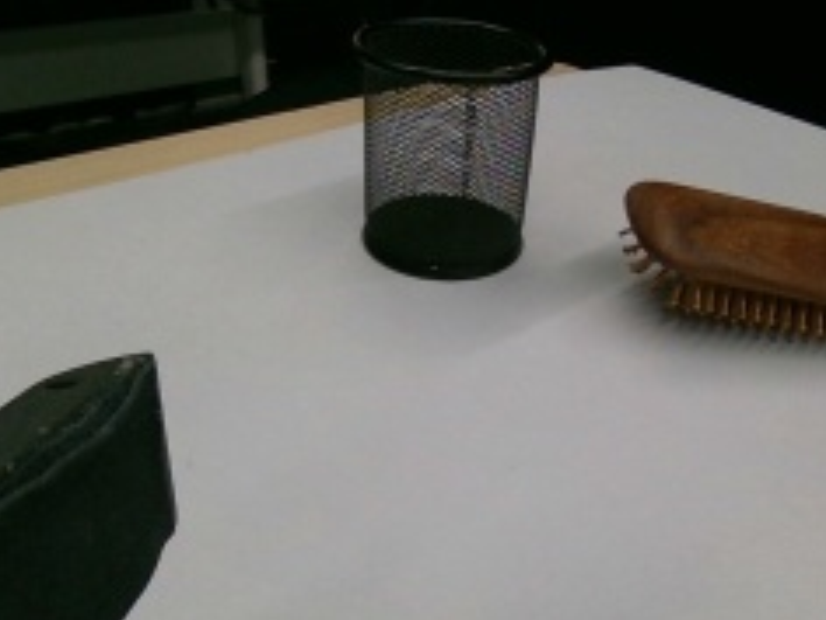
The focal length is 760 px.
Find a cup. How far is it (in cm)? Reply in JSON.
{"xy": [449, 145], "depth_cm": 32.8}
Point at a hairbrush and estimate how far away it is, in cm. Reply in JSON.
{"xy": [771, 257], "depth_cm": 32.2}
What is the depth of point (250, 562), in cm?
23.1
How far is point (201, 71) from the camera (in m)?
1.705
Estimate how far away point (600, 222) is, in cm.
43.2
